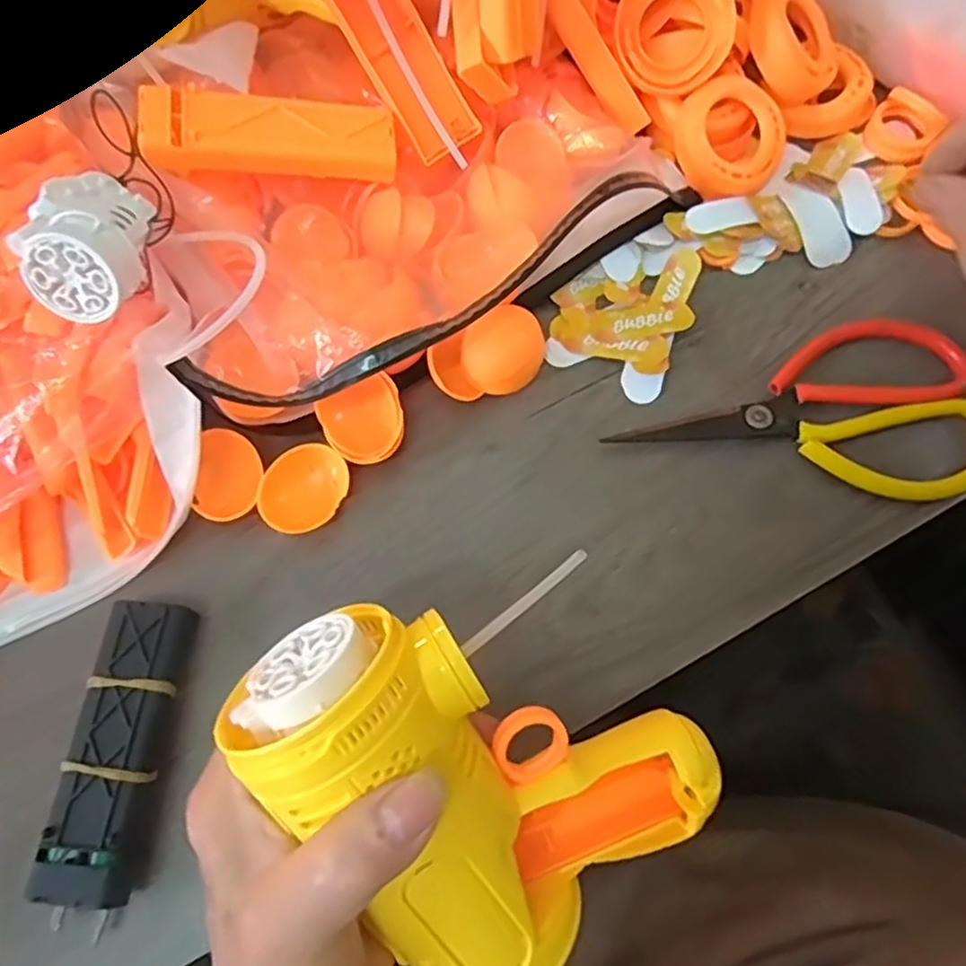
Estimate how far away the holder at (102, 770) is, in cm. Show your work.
Edges: (151, 601), (56, 930)
True size: about 13.4 cm
Apparent size = sqrt((151 - 56)^2 + (930 - 601)^2) = 342 px
Focal length: about 700 px
Depth = focal length * true size / apparent size = 700 * 13.4 / 342 = 27.4 cm
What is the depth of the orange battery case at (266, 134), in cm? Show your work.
Edges: (137, 127), (395, 139)
True size: about 11.7 cm
Apparent size = sqrt((395 - 137)^2 + (139 - 127)^2) = 258 px
Depth = focal length * true size / apparent size = 700 * 11.7 / 258 = 31.7 cm
